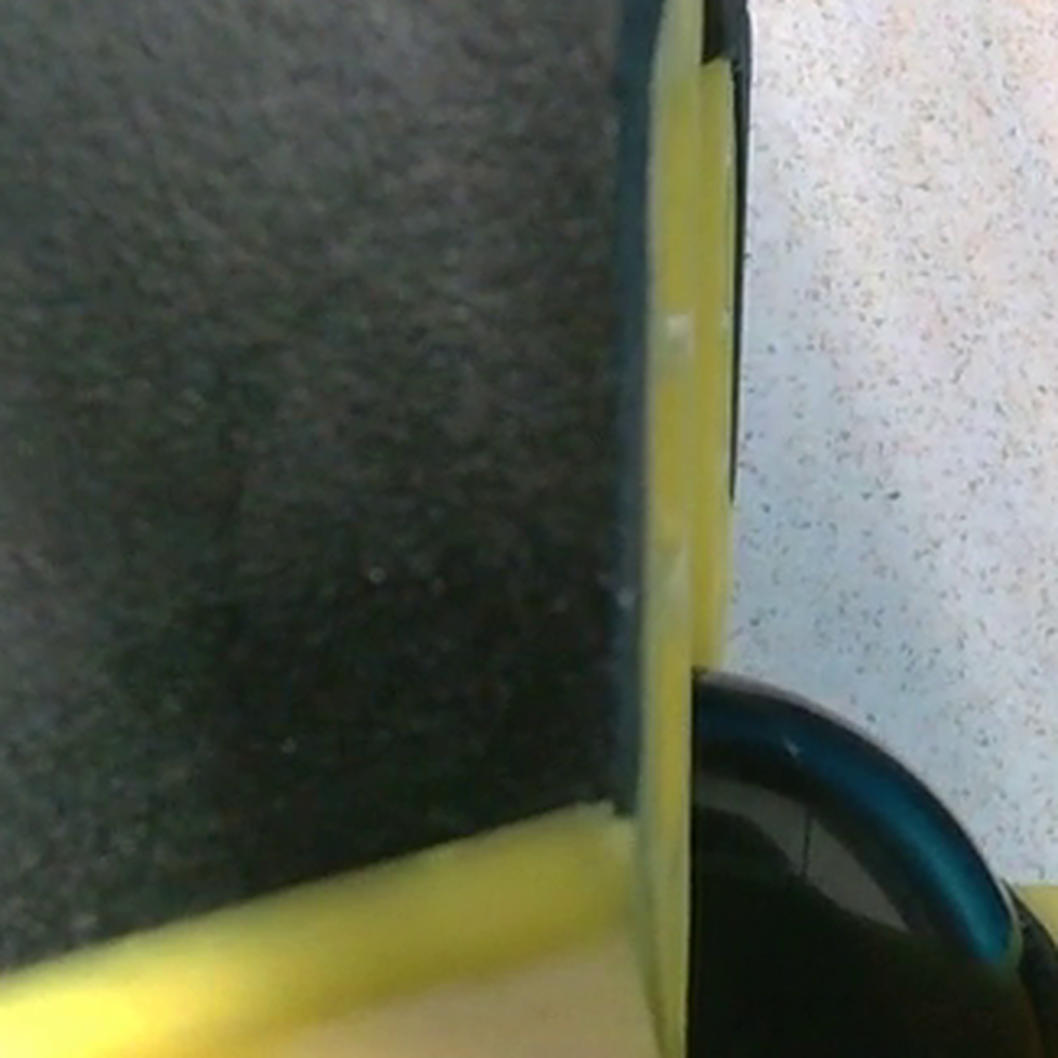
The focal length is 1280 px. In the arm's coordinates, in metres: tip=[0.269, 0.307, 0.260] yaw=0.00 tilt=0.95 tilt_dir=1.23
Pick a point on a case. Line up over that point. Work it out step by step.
Case: pixel (858, 991)
Spot straight below the gripper: (653, 955)
Error right in the image ≈ -0.001 m
Error up in the image ≈ -0.003 m
Image right, in the arm's axes = (cos(yaw), sin(yaw)) = (cos(0.00), sin(0.00)) = (1.000, 0.000)
Image up, in the arm's axes = (-sin(yaw), cos(yaw)) = (0.000, 1.000)
Move = error right × image right + error up × image up = -0.001 × (1.000, 0.000) + (-0.003) × (0.000, 1.000) = (-0.001, -0.003) m
Target = tip + move = (0.269, 0.307) + (-0.001, -0.003) = (0.268, 0.304) m
Distance to move = √((-0.001)² + (-0.003)²) = 0.003 m
Already lined up (within 0.02 m)? 0.003 < 0.02, so yes
